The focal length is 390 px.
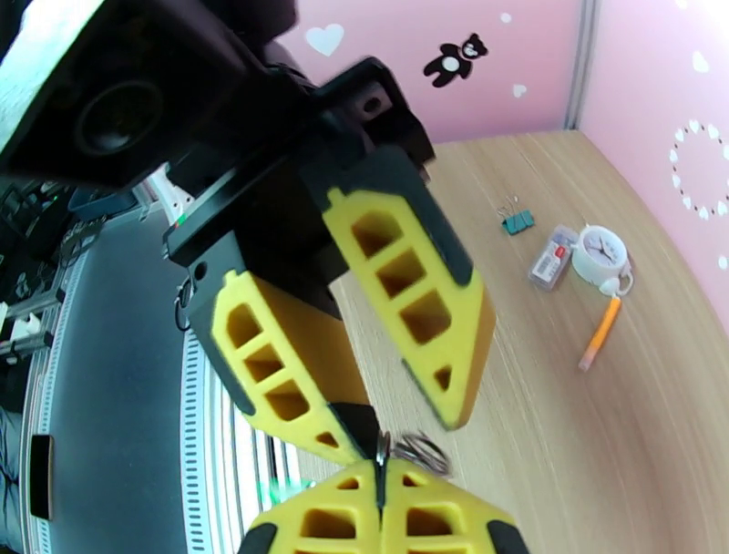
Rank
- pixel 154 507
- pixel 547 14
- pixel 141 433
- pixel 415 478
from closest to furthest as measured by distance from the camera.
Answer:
pixel 415 478 < pixel 154 507 < pixel 141 433 < pixel 547 14

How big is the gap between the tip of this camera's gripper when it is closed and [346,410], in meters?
0.021

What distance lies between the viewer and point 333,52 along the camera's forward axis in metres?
0.616

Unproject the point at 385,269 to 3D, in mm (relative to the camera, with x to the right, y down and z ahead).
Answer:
(2, -4, 91)

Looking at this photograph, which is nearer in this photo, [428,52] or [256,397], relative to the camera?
[256,397]

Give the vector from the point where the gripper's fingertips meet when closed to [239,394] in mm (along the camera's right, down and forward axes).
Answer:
(-40, -20, 7)

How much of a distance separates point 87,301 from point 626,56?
120.2cm

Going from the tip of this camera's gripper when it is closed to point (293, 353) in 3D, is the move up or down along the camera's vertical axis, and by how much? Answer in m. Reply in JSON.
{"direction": "up", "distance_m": 0.032}

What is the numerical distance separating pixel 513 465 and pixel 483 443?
0.046 meters

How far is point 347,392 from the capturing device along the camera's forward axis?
106mm

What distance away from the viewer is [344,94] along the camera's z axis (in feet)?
0.341

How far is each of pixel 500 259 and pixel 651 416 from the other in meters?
0.329

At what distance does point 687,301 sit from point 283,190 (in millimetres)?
660

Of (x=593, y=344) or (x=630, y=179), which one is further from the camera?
(x=630, y=179)

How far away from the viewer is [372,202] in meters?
0.090

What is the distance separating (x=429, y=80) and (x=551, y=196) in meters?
0.340

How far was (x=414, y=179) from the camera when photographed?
0.089m

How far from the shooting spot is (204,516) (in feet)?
1.210

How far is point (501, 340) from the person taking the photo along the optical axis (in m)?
0.480

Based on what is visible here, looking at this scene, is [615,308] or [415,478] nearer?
[415,478]

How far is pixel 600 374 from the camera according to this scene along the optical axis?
43.2 cm

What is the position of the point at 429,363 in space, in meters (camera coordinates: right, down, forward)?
(0.012, 0.018, 0.087)

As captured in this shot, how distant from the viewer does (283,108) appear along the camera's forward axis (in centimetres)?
11.7

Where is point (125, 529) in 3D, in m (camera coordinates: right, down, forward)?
(-0.351, 0.336, 0.344)

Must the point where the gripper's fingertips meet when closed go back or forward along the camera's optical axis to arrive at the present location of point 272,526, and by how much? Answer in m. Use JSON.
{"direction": "back", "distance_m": 0.031}

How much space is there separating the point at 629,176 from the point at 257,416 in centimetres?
84.0

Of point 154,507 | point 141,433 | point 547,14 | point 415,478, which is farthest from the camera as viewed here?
point 547,14
